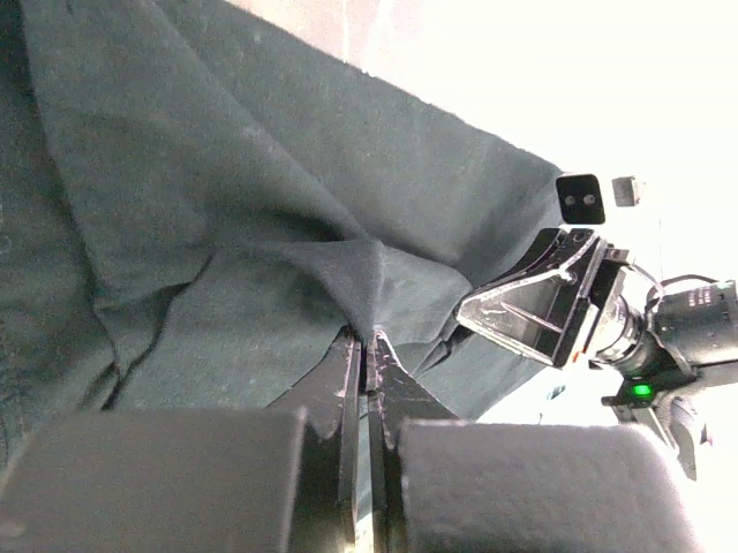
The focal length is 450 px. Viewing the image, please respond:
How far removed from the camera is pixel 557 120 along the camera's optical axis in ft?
1.290

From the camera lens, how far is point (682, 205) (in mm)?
814

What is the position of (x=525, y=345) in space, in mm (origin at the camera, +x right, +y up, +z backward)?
(106, -44, -307)

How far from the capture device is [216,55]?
0.142 metres

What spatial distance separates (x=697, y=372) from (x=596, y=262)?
120 millimetres

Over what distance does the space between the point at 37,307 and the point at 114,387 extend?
0.129 feet

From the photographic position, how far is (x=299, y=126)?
6.95 inches

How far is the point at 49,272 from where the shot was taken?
12.4 centimetres

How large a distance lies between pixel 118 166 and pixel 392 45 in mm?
138

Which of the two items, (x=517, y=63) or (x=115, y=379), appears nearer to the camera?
(x=115, y=379)

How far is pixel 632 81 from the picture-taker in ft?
1.660

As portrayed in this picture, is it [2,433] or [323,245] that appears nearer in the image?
[2,433]

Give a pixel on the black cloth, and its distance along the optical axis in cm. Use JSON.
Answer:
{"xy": [231, 207], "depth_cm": 15.6}

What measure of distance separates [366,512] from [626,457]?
0.039 meters

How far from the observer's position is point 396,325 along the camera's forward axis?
25.9cm

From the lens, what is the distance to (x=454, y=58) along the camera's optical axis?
0.245 m

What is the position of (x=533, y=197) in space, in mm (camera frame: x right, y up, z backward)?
(142, 73, -391)

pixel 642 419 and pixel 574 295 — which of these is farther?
pixel 642 419
